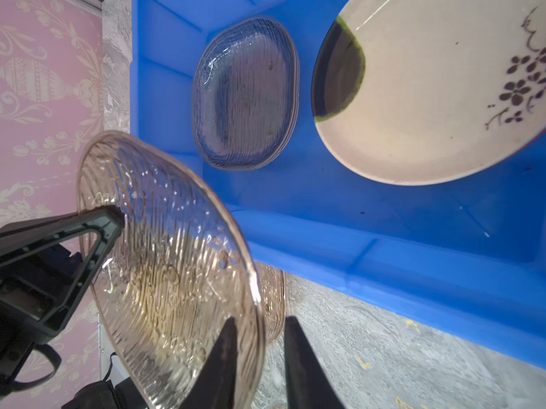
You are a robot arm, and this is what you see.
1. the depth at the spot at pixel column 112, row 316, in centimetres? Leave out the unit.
18.0
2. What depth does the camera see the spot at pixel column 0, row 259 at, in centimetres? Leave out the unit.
12.3
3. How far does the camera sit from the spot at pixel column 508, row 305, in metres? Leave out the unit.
0.112
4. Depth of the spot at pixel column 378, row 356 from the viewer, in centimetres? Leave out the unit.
22.3
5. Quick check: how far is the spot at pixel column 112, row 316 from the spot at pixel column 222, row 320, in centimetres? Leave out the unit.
12.4
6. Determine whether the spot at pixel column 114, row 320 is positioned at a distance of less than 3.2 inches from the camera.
no
